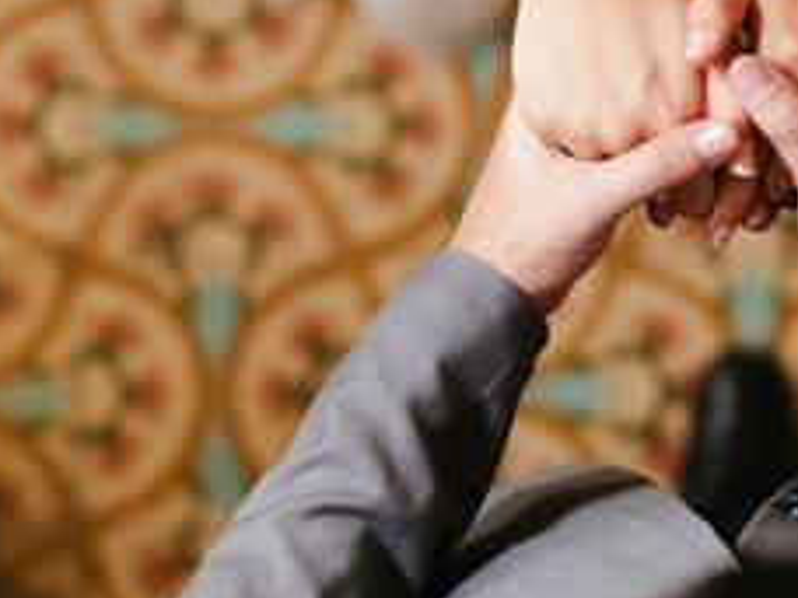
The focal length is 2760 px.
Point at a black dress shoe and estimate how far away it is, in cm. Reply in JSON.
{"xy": [740, 438], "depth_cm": 221.2}
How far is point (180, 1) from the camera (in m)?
2.31
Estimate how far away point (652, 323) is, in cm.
233.3
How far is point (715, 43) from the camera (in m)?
1.54
